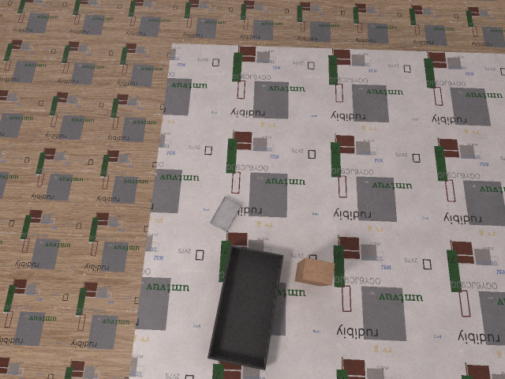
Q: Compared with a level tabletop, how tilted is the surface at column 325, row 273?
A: about 0°
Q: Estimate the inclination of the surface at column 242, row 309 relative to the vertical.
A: about 90°
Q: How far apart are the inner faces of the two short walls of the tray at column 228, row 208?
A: about 0.081m
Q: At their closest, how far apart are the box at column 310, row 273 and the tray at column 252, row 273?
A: about 0.041m
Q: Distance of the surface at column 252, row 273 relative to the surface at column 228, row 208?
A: about 0.185m
